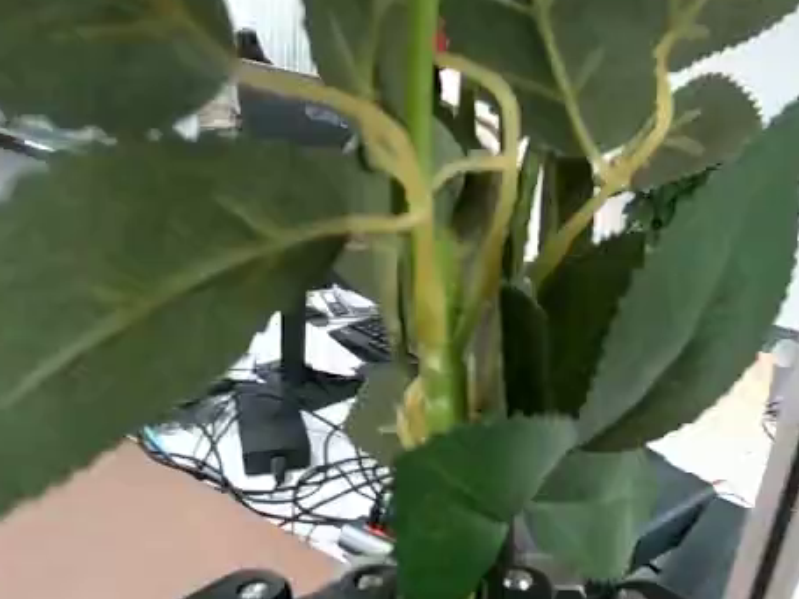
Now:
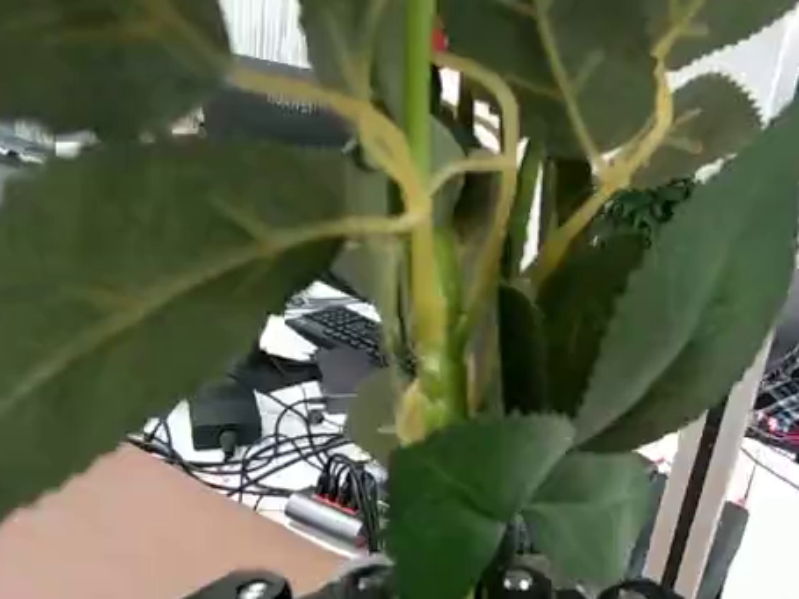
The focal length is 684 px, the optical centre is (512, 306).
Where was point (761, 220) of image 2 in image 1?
moved
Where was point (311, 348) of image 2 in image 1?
[356, 362]
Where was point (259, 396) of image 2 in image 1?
[305, 416]
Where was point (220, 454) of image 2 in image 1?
[271, 480]
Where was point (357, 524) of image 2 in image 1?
hidden
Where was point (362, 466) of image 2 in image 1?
hidden
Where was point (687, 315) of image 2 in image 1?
moved
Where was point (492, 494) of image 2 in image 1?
on the gripper
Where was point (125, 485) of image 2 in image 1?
[179, 518]
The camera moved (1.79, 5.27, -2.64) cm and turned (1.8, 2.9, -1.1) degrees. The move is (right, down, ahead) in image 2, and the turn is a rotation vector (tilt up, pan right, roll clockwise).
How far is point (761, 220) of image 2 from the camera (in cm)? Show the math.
Match in image 1: it moved, so can't triangulate
Estimated depth: about 8.5 cm
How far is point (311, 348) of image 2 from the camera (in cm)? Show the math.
Match in image 1: (356, 362)
Lens distortion: small
Corrected for the turn = (356, 362) rotated by (-1.8, -2.9, 1.1) degrees = (317, 381)
Parallax in y = 381 - 348 = 33 px
Pixels from centre = 381 - 306 = 75 px
Depth = (focal length * move down - pixels from centre * move ahead) / parallax = (684 * 5.27 - 75 * (-2.64)) / 33 = (3604.68 - (-198)) / 33 = 3802.68 / 33 = 115.2 cm
